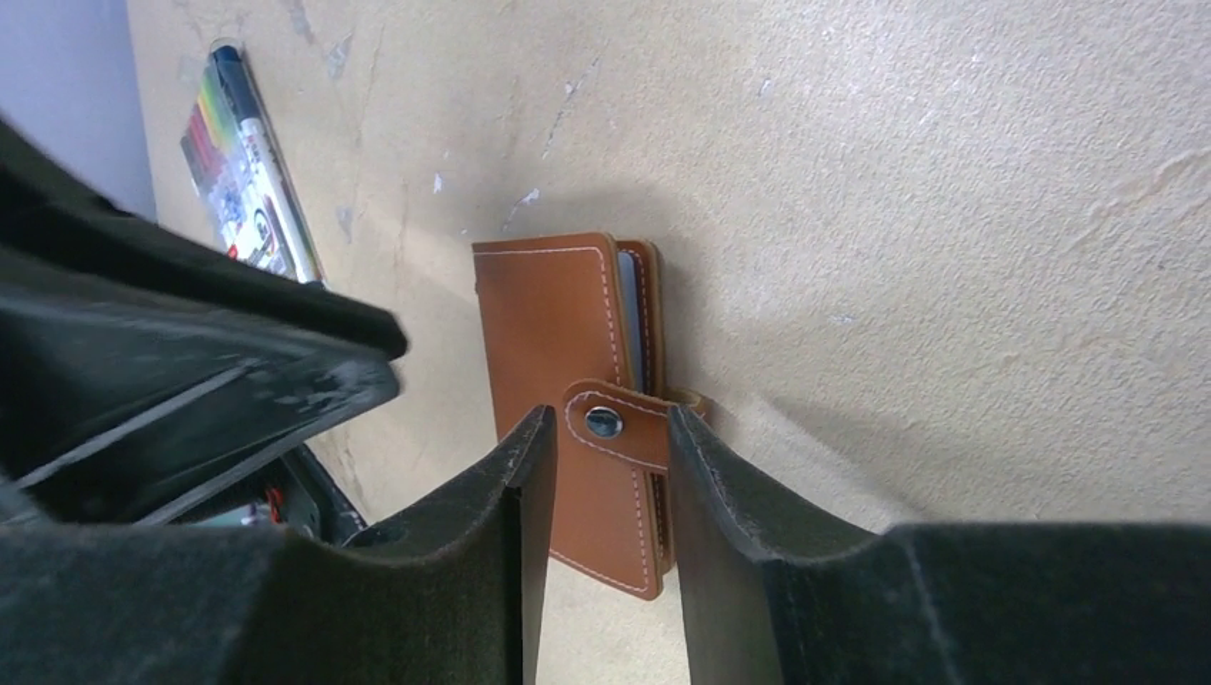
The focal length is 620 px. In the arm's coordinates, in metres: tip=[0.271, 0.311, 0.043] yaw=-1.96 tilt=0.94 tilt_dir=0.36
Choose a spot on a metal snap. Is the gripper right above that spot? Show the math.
Metal snap: pixel (603, 420)
Spot straight below the gripper: (636, 406)
Gap right in the image ≈ -0.010 m
Gap up in the image ≈ -0.006 m
Image right, in the arm's axes = (cos(yaw), sin(yaw)) = (cos(-1.96), sin(-1.96)) = (-0.379, -0.925)
Image up, in the arm's axes = (-sin(yaw), cos(yaw)) = (0.925, -0.379)
Move = gap right × image right + gap up × image up = -0.010 × (-0.379, -0.925) + (-0.006) × (0.925, -0.379) = (-0.002, 0.012) m
Goal = tip + move = (0.271, 0.311) + (-0.002, 0.012) = (0.269, 0.323) m
Length of the move = √((-0.002)² + 0.012²) = 0.012 m
Lined up (within 0.02 m)? 0.012 < 0.02, so yes
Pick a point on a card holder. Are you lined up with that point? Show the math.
Card holder: pixel (569, 364)
Spot straight below the gripper: (636, 406)
Gap right in the image ≈ -0.029 m
Gap up in the image ≈ 0.004 m
Image right, in the arm's axes = (cos(yaw), sin(yaw)) = (cos(-1.96), sin(-1.96)) = (-0.379, -0.925)
Image up, in the arm's axes = (-sin(yaw), cos(yaw)) = (0.925, -0.379)
Move = gap right × image right + gap up × image up = -0.029 × (-0.379, -0.925) + 0.004 × (0.925, -0.379) = (0.015, 0.025) m
Goal = tip + move = (0.271, 0.311) + (0.015, 0.025) = (0.286, 0.336) m
Length of the move = √(0.015² + 0.025²) = 0.029 m
Lined up (within 0.02 m)? 0.029 ≥ 0.02, so no
